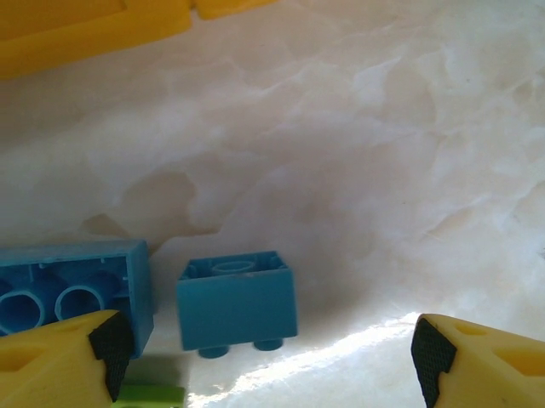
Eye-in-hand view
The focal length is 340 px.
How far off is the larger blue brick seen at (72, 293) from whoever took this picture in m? 0.100 m
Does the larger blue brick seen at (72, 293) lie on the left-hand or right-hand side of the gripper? left
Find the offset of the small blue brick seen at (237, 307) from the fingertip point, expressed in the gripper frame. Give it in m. 0.009 m left / 0.008 m up / 0.000 m back
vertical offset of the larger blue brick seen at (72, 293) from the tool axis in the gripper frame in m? 0.005 m up
